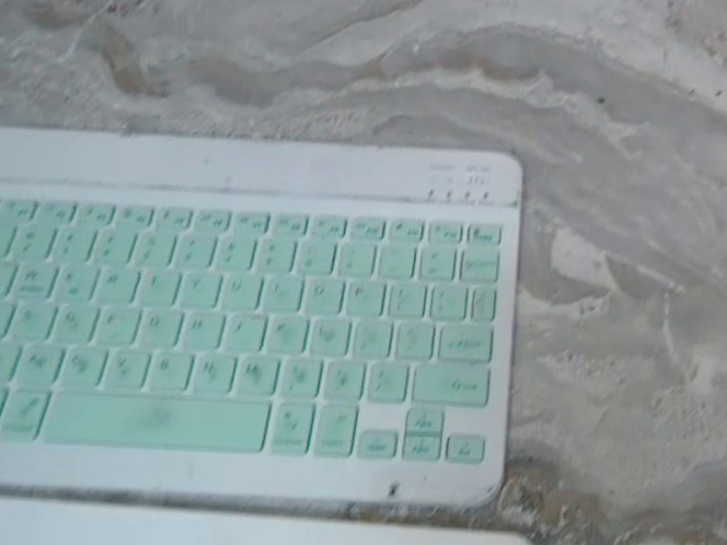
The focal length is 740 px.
[request] Need to know if the spot at (170, 115) is further from the camera than the spot at (252, 354).
[reply] yes
[request] please estimate depth for the spot at (415, 290)
In centimetres, please. Digits only.
[reply] 31.4
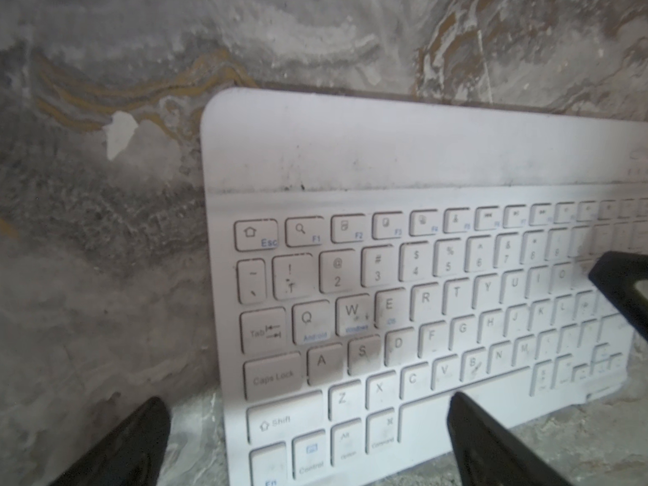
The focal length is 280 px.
[request] Need to know if the spot at (6, 267) is further from the camera than the spot at (478, 394).
[reply] no
[request] please estimate depth for the spot at (0, 267)
In centimetres, please. Digits only.
[reply] 6.9
